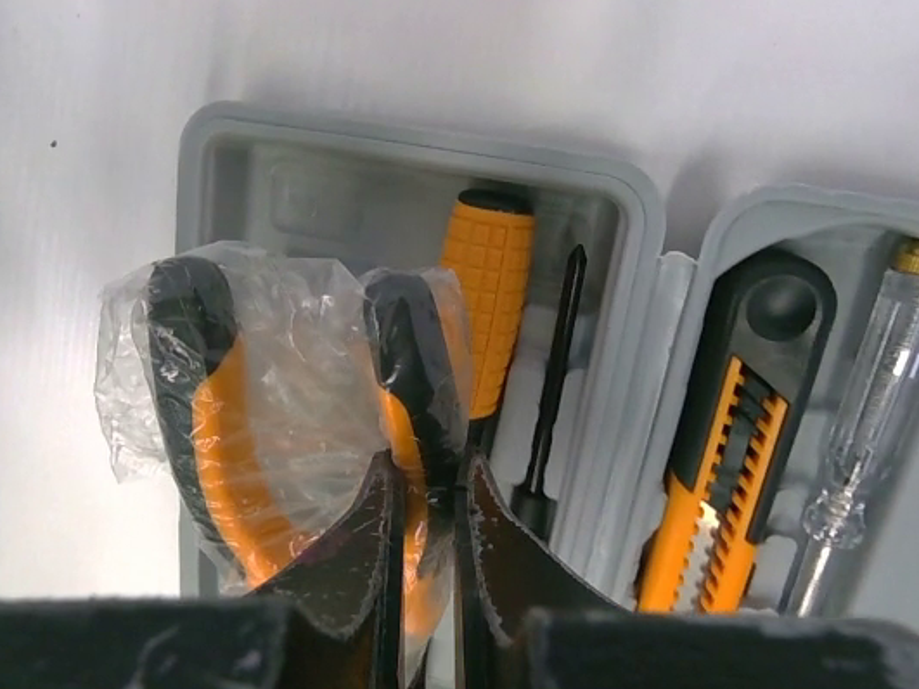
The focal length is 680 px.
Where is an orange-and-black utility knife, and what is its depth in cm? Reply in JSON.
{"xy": [772, 307], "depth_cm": 14.8}
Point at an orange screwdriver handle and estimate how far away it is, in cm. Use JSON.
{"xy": [487, 246], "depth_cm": 15.7}
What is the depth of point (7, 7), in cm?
19.7
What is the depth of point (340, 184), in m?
0.184
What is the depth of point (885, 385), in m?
0.148
